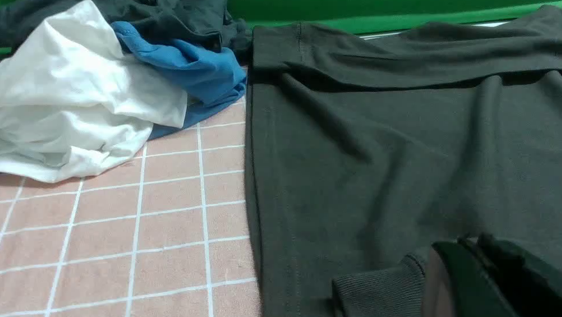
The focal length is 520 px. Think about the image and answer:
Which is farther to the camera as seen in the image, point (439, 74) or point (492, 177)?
point (439, 74)

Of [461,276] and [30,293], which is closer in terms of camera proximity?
[461,276]

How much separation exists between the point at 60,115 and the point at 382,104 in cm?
28.9

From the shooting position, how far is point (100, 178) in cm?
42.3

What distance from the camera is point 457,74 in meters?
0.541

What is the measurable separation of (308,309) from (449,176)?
166 mm

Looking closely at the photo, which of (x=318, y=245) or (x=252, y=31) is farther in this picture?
(x=252, y=31)

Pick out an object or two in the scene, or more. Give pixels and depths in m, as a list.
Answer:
- ribbed sleeve cuff [377, 299]: 0.310 m

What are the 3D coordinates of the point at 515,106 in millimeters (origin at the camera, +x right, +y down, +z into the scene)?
(221, -49, 494)

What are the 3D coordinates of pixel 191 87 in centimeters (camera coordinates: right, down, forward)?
(-8.1, -6.5, 47.0)

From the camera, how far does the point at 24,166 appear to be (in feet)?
1.390

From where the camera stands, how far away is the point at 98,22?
430 millimetres

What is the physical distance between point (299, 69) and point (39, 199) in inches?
10.96

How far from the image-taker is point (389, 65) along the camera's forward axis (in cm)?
56.0

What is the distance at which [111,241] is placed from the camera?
36.0cm

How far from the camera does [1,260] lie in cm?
34.8

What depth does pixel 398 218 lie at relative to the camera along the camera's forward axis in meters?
0.368

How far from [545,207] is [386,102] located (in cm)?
18.3
